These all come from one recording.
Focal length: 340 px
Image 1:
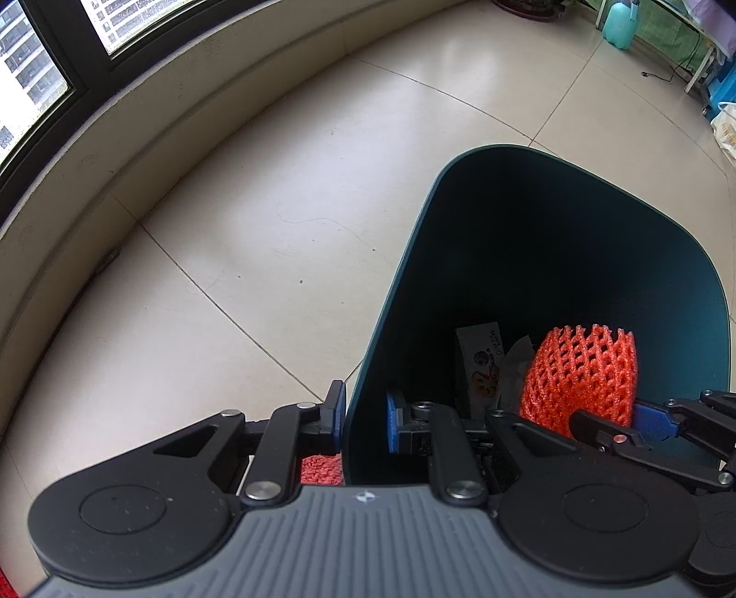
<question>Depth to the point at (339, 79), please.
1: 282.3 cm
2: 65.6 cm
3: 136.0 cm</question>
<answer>2</answer>
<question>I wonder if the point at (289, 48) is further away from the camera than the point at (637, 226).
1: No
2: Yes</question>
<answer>2</answer>
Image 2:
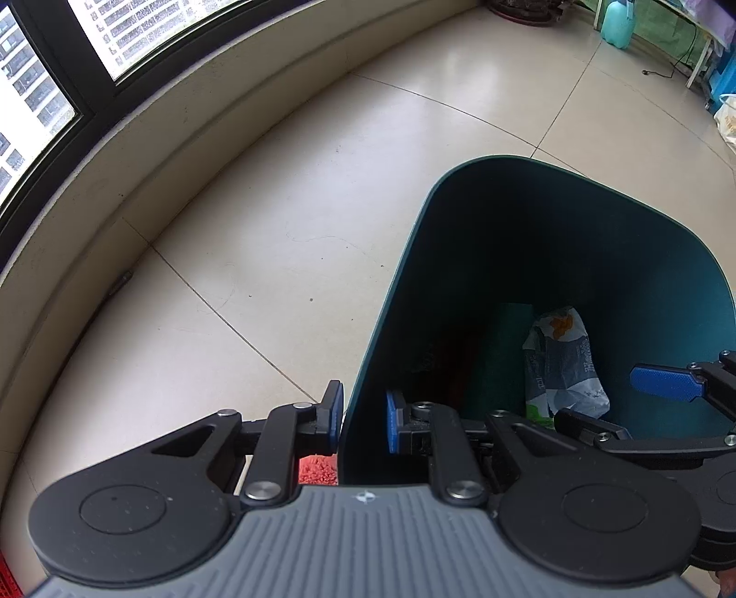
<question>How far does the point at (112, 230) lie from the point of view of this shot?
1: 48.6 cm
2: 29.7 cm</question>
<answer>1</answer>
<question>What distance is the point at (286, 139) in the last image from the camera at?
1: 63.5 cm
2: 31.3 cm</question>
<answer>1</answer>
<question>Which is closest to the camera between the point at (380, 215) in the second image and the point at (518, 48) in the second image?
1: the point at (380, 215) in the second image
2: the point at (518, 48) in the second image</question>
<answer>1</answer>
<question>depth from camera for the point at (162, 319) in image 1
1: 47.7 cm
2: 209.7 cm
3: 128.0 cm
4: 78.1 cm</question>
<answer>1</answer>
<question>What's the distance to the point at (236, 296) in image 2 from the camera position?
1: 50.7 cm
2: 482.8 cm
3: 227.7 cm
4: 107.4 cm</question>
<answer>1</answer>
